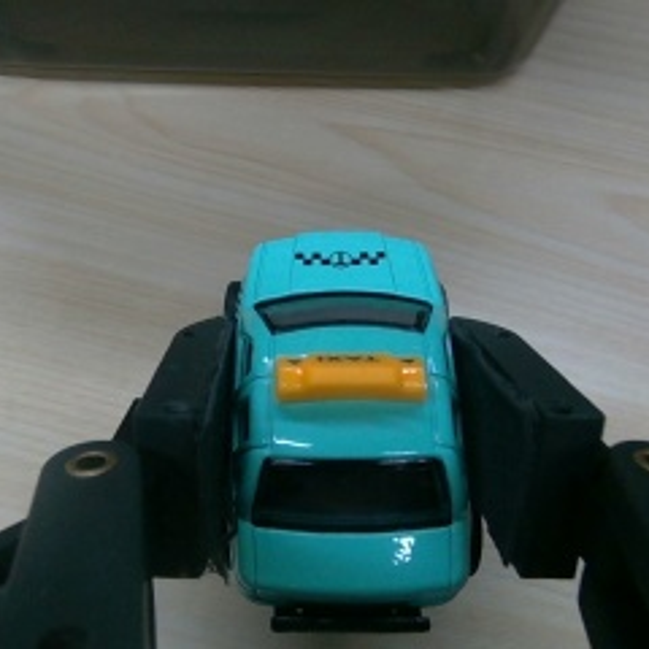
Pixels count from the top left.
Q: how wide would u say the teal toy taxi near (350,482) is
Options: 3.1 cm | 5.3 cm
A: 3.1 cm
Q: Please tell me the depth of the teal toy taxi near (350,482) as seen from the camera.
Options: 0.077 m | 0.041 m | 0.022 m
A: 0.077 m
